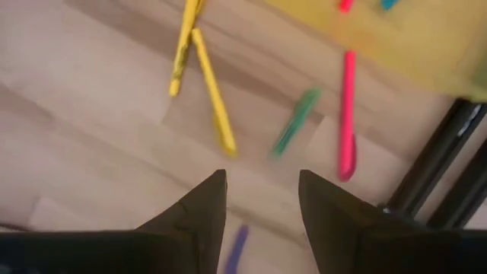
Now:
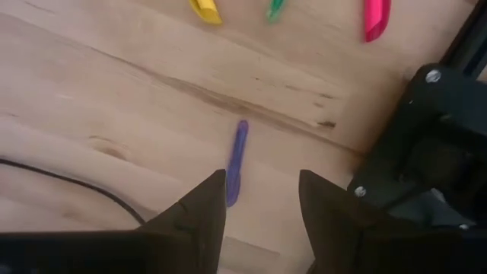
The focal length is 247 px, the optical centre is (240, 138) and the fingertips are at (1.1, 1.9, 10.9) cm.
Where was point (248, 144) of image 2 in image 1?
[247, 243]
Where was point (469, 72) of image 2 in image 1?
[409, 212]
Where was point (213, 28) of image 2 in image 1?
[232, 159]
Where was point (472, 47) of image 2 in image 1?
[410, 194]
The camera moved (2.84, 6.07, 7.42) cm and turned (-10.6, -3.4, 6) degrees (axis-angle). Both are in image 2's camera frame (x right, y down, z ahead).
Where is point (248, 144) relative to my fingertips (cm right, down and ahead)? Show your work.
In image 1: (247, 243)
Lens distortion: small
Corrected for the turn = (247, 243) rotated by (10.6, 3.4, -6) degrees = (269, 191)
Shift in y = 191 - 144 = 47 px
Pixels from centre = 191 - 138 = 53 px
Depth = (focal length * move down - pixels from centre * move ahead) / shift = (247 * 6.07 - 53 * 7.42) / 47 = (1499.29 - 393.26) / 47 = 1106.03 / 47 = 23.5 cm
Right of the camera = (x - centre x) * depth / focal length = (248 - 240) * 23.5 / 247 = 0.8 cm
Down from the camera = (y - centre y) * depth / focal length = (144 - 138) * 23.5 / 247 = 0.6 cm
Offset = (right, down, depth) - fingertips = (0.8, 0.6, 23.5) - (1.1, 1.9, 10.9) = (-0.3, -1.3, 12.6) cm
Would closing now pinch that exact spot? no
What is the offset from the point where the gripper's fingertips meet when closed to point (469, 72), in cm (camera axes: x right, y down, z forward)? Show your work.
In image 1: (409, 212)
Lens distortion: small
Corrected for the turn = (409, 212) rotated by (10.6, 3.4, -6) degrees = (430, 148)
Shift in y = 148 - 72 = 76 px
Pixels from centre = 148 - 138 = 10 px
Depth = (focal length * move down - pixels from centre * move ahead) / shift = (247 * 6.07 - 10 * 7.42) / 76 = (1499.29 - 74.2) / 76 = 1425.09 / 76 = 18.8 cm
Right of the camera: about 17.7 cm
Down from the camera: about -5.1 cm
Offset = (right, down, depth) - fingertips = (17.7, -5.1, 18.8) - (1.1, 1.9, 10.9) = (16.6, -7.0, 7.9) cm
Would closing now pinch that exact spot? no
